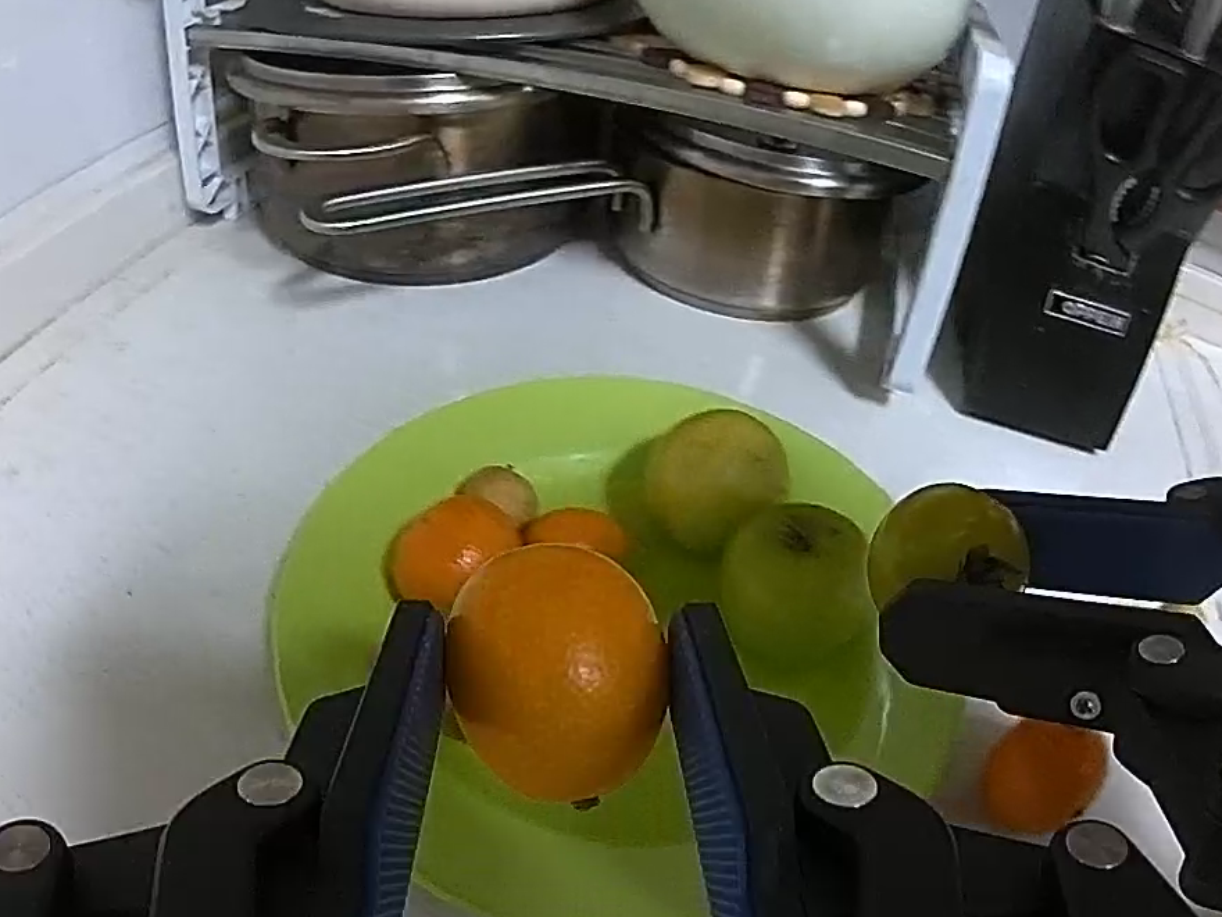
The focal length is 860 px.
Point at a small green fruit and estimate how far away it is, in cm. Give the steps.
Position in the image: (715, 464)
Opposite edges: (656, 520), (770, 429)
Size in the image = sqrt((770 - 656)**2 + (520 - 429)**2) = 146 px
Real size ~ 4.9 cm
Depth = focal length * real size / size in the image = 860 * 4.9 / 146 = 28.9 cm
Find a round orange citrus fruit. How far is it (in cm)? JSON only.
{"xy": [553, 659], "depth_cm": 10.7}
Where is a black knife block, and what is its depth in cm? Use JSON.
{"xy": [1054, 314], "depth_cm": 33.2}
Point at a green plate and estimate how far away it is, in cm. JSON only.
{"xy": [615, 873], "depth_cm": 19.7}
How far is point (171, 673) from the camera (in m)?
0.246
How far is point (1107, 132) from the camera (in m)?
0.271
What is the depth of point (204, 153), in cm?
43.6
